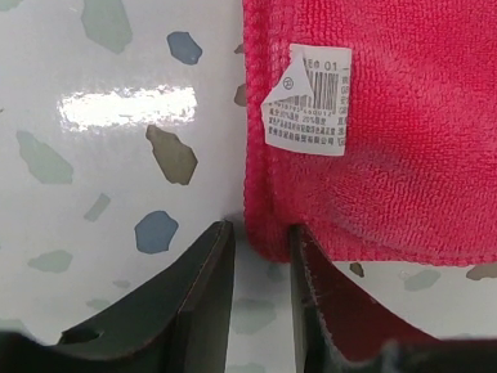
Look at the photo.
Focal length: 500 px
How far ahead of the fingertips, in the direction they point, is the white label at (312, 97) (mm)?
about 16 mm
Compute the lateral displacement of the pink towel at (486, 32) from the center of the fingertips. Answer in mm.
right by 59 mm
Is the white label at (312, 97) rightward of where the gripper currently is? Write 1 for yes and 0 for no.
1
